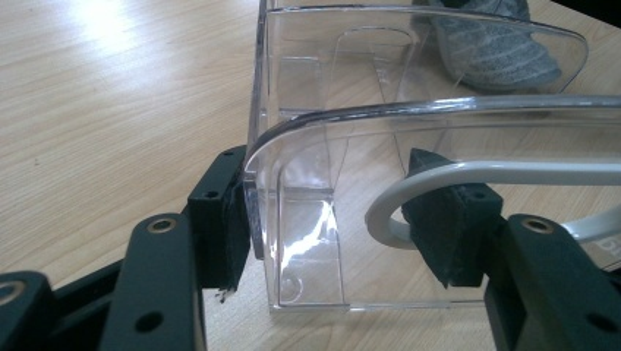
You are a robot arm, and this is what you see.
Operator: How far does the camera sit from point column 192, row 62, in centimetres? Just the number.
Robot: 29.6
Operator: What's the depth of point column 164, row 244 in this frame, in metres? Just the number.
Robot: 0.068
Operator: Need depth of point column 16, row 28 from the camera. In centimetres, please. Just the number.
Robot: 30.3
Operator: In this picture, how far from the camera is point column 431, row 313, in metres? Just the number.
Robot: 0.180
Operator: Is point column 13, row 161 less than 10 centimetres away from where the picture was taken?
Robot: no
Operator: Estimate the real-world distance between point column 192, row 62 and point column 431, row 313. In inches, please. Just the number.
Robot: 11.1
